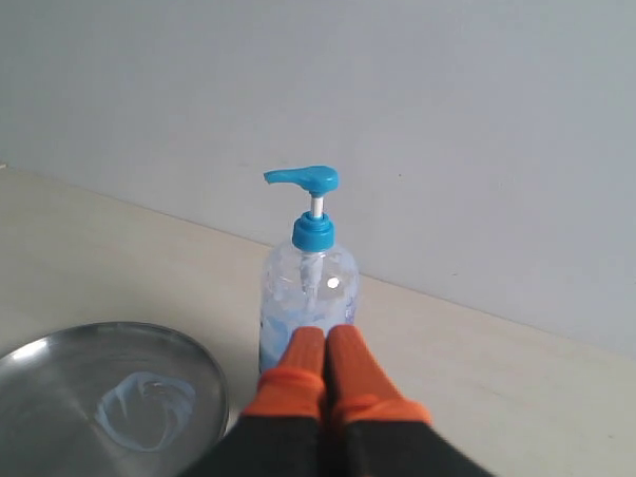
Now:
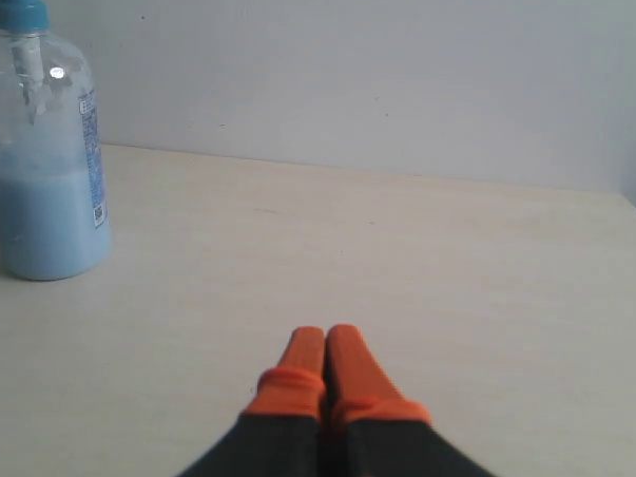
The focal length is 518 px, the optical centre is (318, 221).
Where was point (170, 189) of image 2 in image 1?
[397, 340]
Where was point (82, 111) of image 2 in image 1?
[347, 315]
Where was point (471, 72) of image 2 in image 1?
out of view
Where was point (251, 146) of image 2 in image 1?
[481, 299]
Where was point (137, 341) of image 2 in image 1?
out of view
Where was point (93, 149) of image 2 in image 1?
hidden
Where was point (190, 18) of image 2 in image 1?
[444, 182]
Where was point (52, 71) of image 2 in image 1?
[329, 282]
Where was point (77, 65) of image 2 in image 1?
[350, 279]
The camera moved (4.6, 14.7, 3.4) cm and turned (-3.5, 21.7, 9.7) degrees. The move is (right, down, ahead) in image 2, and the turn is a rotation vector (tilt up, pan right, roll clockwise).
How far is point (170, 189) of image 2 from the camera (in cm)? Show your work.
In image 1: (397, 340)
Lens distortion: small
Without the rotation = (397, 340) rotated by (3.5, -21.7, -9.7) degrees = (216, 310)
Disparity in y = 310 − 189 = 121 px
Pixels from centre = 310 − 221 = 89 px
Depth = (focal length × move down − pixels from centre × move ahead) ÷ disparity = (518 × 14.7 − 89 × 3.4) ÷ 121 = (7614.6 − 302.6) ÷ 121 = 7312 ÷ 121 = 60.4 cm
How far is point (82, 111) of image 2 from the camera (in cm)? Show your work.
In image 1: (347, 315)
Lens distortion: small
Without the rotation = (347, 315) rotated by (3.5, -21.7, -9.7) degrees = (160, 297)
Disparity in y = 297 − 111 = 186 px
Pixels from centre = 297 − 221 = 76 px
Depth = (focal length × move down − pixels from centre × move ahead) ÷ disparity = (518 × 14.7 − 76 × 3.4) ÷ 186 = (7614.6 − 258.4) ÷ 186 = 7356.2 ÷ 186 = 39.5 cm
